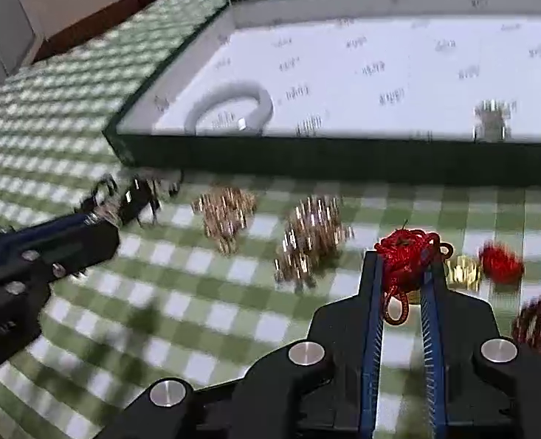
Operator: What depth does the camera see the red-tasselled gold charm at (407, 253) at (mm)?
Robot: 122 millimetres from the camera.
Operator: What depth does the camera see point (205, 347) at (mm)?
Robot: 215 millimetres from the camera.
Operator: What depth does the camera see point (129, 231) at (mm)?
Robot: 291 millimetres from the camera.
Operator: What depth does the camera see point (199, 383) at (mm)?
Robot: 204 millimetres from the camera.
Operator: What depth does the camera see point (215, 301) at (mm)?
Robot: 232 millimetres from the camera.
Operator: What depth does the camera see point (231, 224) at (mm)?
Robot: 260 millimetres from the camera.
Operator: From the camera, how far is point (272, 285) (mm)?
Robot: It's roughly 226 millimetres from the lens.
